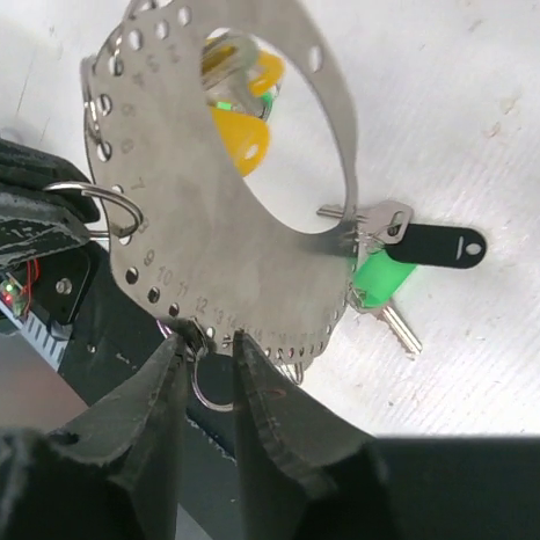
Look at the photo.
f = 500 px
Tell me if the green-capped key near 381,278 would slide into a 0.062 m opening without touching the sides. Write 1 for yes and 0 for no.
1

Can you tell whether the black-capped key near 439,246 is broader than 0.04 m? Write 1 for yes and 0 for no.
0

